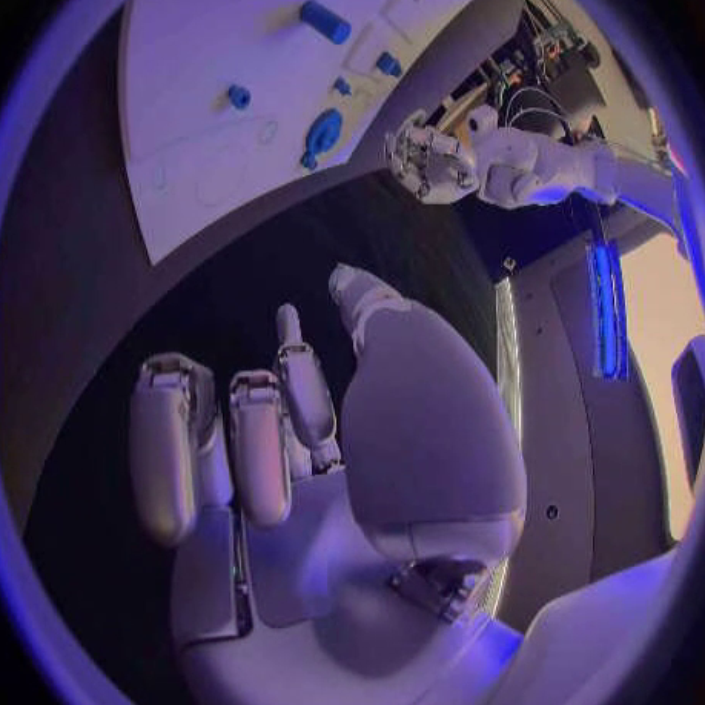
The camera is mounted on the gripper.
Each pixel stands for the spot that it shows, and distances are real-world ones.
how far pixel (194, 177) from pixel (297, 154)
~15.6cm
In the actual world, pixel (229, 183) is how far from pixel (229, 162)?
~2.7cm
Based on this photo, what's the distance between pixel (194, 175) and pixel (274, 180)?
~13.7cm
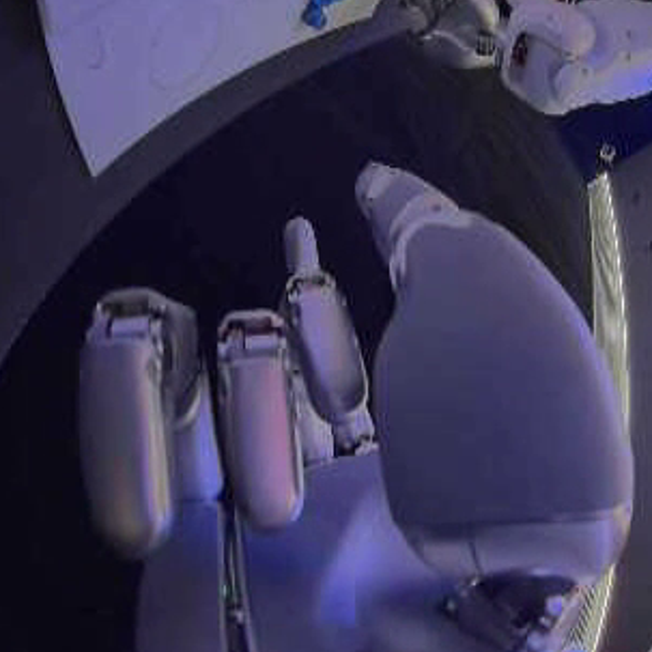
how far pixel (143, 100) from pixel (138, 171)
~8.6cm
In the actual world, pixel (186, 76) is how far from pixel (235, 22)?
~5.2cm
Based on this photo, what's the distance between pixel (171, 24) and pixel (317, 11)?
~15.7cm
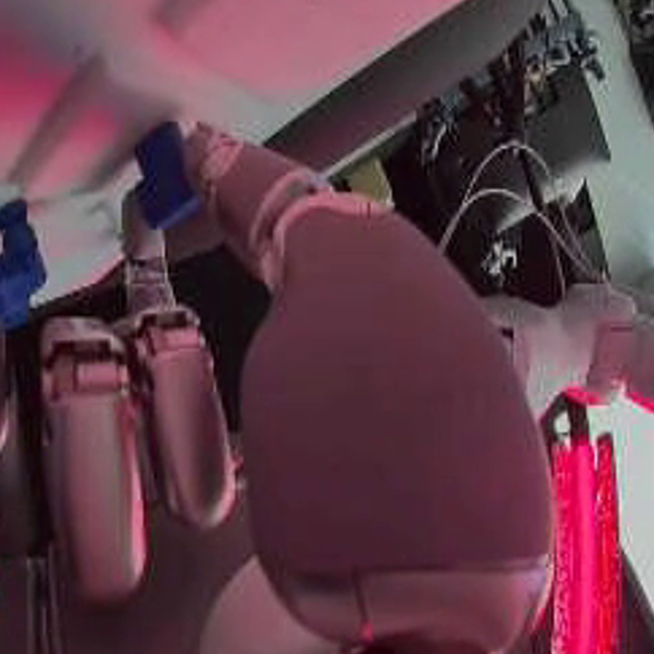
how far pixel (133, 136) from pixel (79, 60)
~5.3cm
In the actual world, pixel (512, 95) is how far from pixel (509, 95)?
~0.8cm
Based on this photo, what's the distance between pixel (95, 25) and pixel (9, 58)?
~2.1cm
